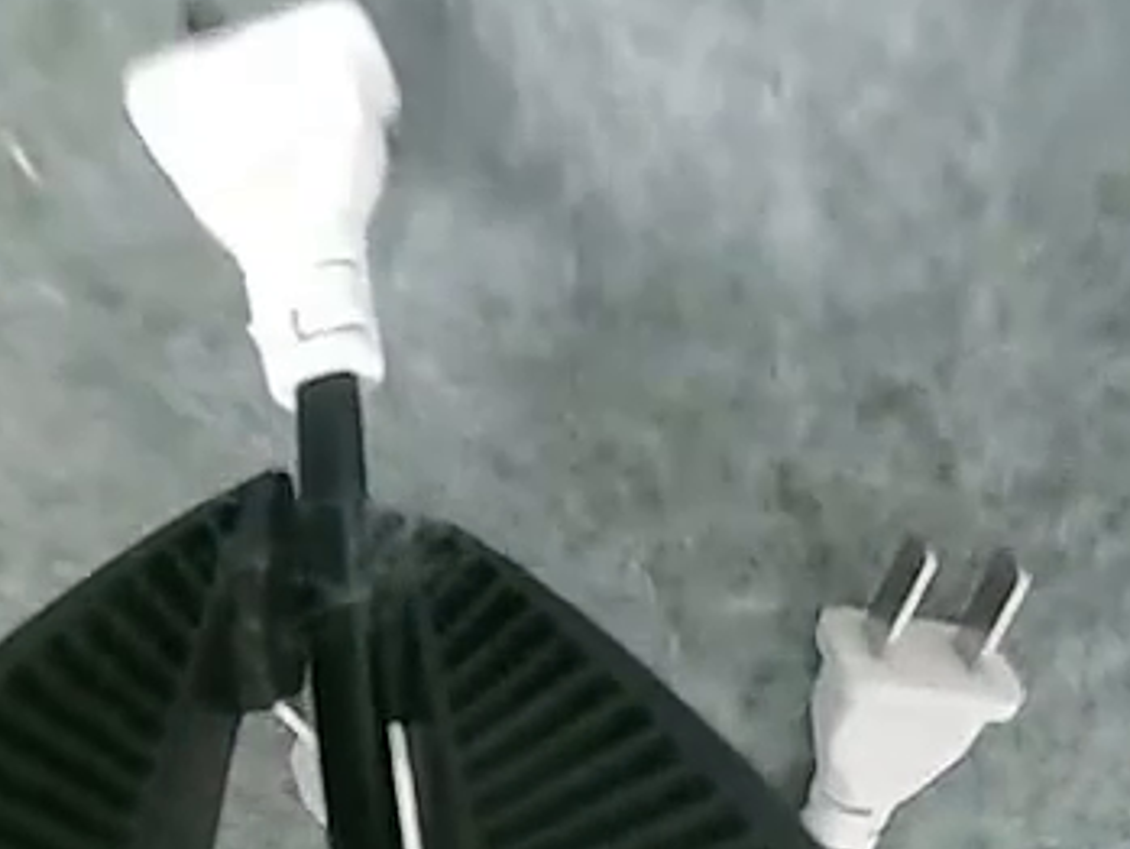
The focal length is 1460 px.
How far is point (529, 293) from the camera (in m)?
0.167
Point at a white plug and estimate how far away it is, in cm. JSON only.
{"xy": [908, 695], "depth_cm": 18.2}
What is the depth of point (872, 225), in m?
0.169
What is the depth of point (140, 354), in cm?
16.5
